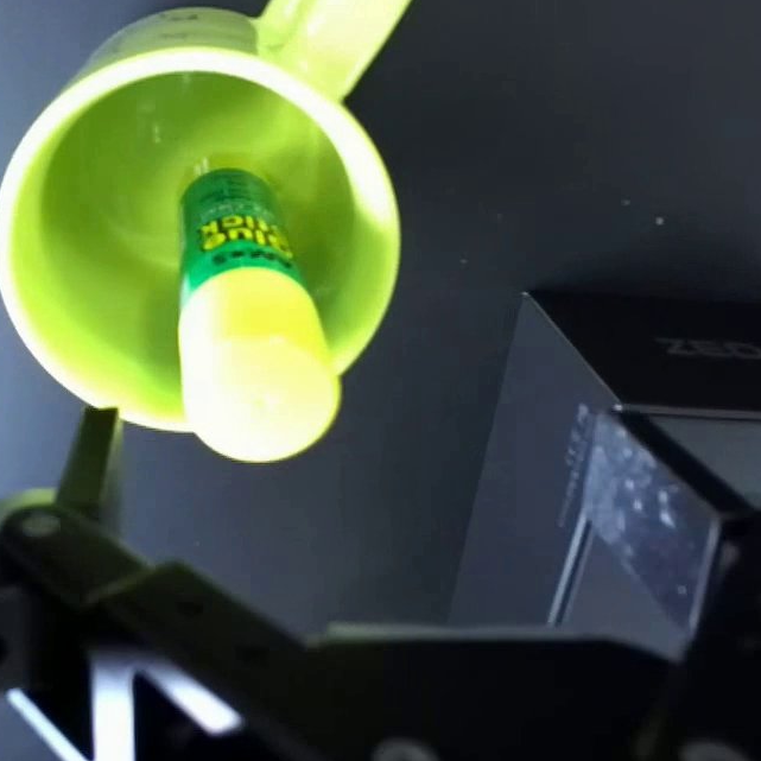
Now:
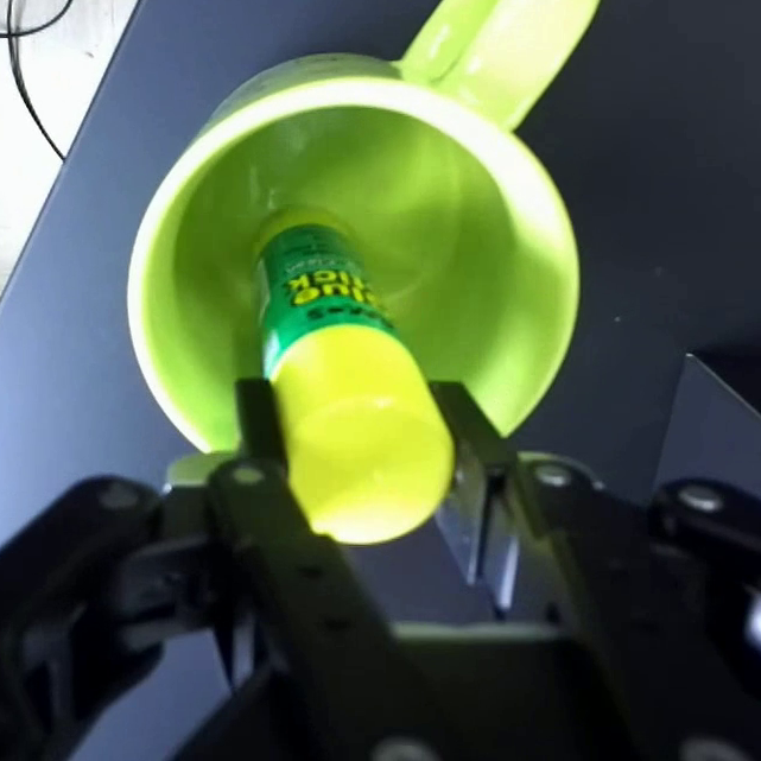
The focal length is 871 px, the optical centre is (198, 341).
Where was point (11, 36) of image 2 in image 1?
out of view
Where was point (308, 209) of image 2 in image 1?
[181, 160]
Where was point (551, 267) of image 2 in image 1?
[376, 224]
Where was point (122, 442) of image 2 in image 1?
[9, 379]
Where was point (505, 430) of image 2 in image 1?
[338, 368]
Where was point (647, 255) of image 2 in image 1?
[489, 202]
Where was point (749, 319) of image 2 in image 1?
[577, 260]
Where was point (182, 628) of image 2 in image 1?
on the gripper
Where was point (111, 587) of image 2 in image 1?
on the gripper
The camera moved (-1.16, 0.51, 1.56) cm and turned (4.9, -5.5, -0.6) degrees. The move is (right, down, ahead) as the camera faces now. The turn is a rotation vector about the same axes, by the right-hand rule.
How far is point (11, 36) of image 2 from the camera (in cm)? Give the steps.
Same point in image 1: out of view, so can't triangulate
Depth by eye ≈ 97.8 cm
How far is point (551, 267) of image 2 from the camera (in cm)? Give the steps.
Same point in image 1: (376, 224)
Lens distortion: small
With the camera's turn undone = (376, 224) rotated by (-4.9, 5.5, 0.6) degrees = (464, 300)
Disparity in x = 464 - 551 = -87 px
Pixels from centre = 464 - 198 = 266 px
Depth = (focal length · move right - pixels from centre · move ahead) / disparity = (871 · (-1.16) - 266 · 1.56) / (-87) = (-1010.36 - 414.96) / (-87) = -1425.32 / (-87) = 16.4 cm
